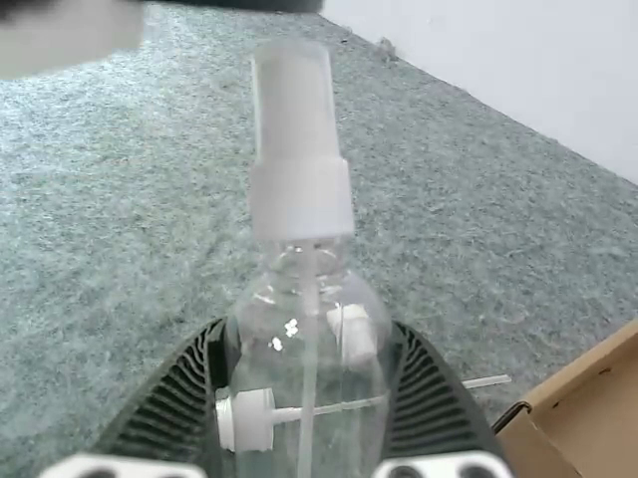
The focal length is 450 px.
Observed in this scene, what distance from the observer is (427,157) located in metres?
0.442

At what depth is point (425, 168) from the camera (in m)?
0.429

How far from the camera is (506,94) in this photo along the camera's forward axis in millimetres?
518

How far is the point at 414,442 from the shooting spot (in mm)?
84

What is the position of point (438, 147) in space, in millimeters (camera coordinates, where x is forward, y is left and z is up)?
(457, -112, 94)

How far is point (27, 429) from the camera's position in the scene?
0.637 feet

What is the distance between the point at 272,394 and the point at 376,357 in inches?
1.14

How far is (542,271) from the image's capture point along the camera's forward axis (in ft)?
1.188

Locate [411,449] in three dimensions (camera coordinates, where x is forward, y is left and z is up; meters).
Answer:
(0.082, -0.015, -0.038)

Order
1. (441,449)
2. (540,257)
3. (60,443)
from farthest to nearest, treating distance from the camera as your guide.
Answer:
(540,257) > (60,443) > (441,449)

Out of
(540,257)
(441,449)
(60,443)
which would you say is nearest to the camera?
(441,449)

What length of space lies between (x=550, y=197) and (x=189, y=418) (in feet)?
1.391

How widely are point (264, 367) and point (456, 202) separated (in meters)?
0.322

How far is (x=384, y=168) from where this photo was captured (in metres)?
0.415

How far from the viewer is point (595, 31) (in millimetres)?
434

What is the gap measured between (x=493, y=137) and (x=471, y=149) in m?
0.040

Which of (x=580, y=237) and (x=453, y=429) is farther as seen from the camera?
(x=580, y=237)

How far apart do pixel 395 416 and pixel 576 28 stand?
1.601 ft

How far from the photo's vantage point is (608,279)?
1.213ft

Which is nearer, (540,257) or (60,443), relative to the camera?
(60,443)

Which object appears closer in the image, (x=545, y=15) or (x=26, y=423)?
(x=26, y=423)

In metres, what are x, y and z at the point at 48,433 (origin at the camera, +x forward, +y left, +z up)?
(0.195, 0.121, -0.084)
